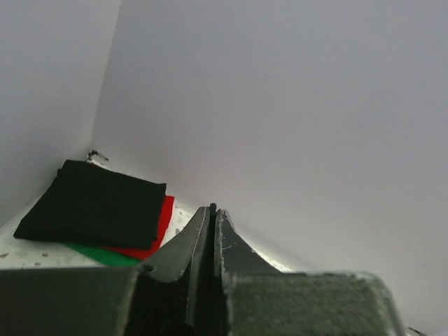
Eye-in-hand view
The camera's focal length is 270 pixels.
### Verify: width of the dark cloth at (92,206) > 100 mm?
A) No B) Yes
B

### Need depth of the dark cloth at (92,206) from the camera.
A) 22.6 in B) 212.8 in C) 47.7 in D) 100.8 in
A

